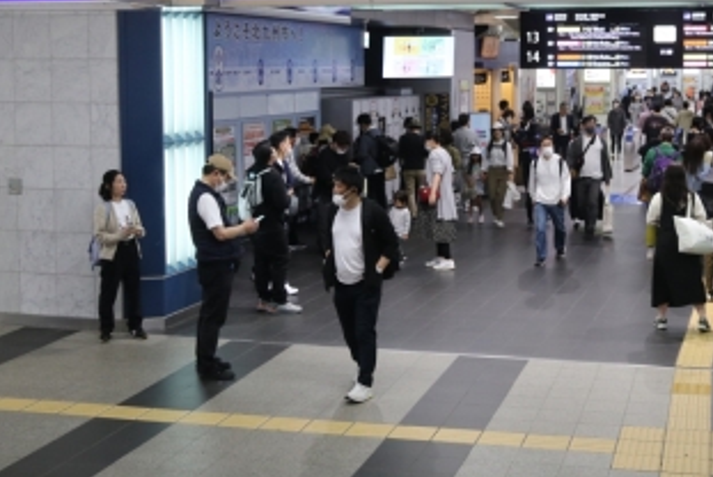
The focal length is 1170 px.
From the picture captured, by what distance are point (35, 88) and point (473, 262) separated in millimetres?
5185

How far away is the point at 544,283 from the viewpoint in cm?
1142

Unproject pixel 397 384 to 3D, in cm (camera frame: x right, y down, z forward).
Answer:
(28, 96, 786)

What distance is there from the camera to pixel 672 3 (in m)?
8.15

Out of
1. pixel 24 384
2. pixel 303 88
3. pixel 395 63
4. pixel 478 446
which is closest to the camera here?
pixel 478 446

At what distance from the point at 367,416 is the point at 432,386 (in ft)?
2.51

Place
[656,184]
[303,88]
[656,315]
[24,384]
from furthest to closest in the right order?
[303,88], [656,184], [656,315], [24,384]

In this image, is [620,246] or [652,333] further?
[620,246]

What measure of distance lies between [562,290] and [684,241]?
241 centimetres

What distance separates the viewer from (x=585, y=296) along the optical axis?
10.7 m

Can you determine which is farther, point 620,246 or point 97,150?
point 620,246

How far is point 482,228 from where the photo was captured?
1548 centimetres

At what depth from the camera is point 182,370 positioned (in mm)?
8361

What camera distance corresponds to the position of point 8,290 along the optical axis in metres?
9.96

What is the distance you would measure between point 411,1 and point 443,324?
2718 mm

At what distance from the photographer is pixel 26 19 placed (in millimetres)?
9605

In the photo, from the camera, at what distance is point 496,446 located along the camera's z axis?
6.58m

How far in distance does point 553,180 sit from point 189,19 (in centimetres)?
454

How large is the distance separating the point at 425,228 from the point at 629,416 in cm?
754

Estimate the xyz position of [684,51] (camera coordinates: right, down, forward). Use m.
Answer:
(3.90, -2.22, 13.61)

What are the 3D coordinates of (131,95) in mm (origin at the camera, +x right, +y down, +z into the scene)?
(-1754, -1130, 9336)

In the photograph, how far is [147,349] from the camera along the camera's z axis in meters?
8.98

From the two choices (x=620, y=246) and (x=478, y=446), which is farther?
(x=620, y=246)
